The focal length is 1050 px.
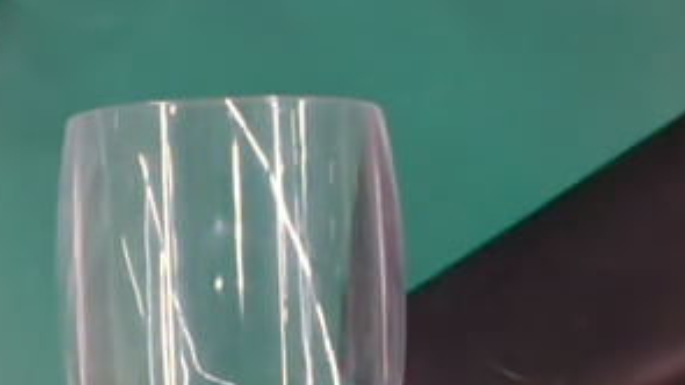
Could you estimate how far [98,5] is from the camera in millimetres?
384

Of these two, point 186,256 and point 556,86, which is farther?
point 556,86

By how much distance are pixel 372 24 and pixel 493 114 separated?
7.5 cm

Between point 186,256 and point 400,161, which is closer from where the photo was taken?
point 186,256

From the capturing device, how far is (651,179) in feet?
1.62

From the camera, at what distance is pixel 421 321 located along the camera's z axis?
513mm

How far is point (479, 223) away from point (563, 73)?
0.266ft

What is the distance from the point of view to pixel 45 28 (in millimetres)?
383

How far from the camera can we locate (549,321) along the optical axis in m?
0.51

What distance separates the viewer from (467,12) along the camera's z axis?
0.43m

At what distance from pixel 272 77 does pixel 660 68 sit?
170 mm

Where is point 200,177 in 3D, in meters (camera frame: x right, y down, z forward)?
(-0.020, -0.002, 0.147)

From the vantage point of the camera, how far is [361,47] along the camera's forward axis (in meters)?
0.42

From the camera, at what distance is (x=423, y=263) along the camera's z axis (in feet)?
1.65

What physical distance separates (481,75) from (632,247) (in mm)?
121

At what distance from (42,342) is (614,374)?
0.28 meters

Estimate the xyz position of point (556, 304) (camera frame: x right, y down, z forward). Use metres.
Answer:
(0.102, 0.054, 0.510)

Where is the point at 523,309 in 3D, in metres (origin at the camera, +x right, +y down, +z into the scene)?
(0.087, 0.056, 0.510)

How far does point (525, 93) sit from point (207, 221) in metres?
0.33

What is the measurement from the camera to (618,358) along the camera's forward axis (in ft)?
1.70
